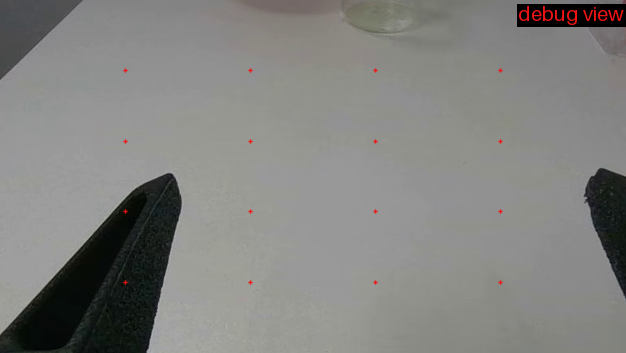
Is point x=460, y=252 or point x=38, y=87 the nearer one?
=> point x=460, y=252
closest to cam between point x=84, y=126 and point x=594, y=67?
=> point x=84, y=126
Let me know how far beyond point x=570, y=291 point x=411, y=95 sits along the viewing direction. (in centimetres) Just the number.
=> 13.9
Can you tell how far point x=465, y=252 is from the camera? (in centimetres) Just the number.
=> 27.5
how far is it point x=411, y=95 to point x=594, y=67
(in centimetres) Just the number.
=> 17.1
